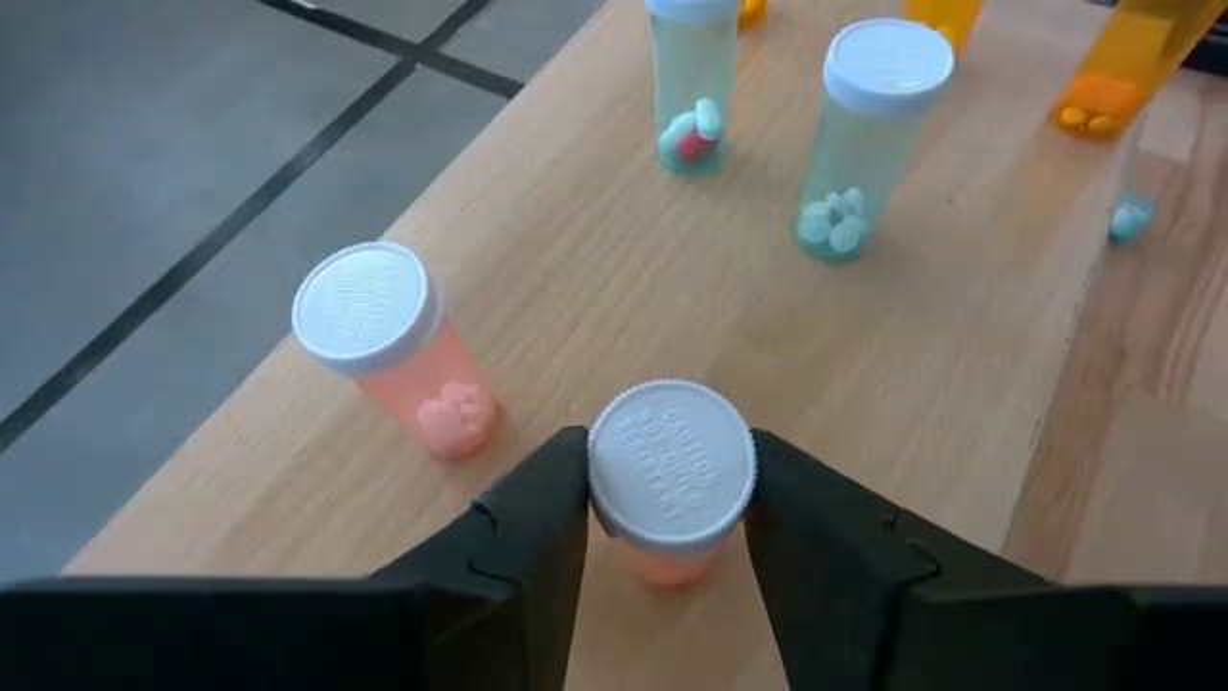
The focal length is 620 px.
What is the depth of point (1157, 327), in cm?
31.8
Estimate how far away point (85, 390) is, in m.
1.358
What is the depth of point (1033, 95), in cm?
20.7
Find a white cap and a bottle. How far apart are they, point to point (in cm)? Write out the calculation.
White cap: pixel (672, 444), depth ≈ 9.6 cm
Bottle: pixel (373, 327), depth ≈ 11.2 cm
Difference in the image plane ≈ 5.6 cm
Depth difference = 11.2 - 9.6 = 1.6 cm
Distance = √(difference in the image plane² + depth difference²) = √(5.6² + 1.6²) = 5.8 cm
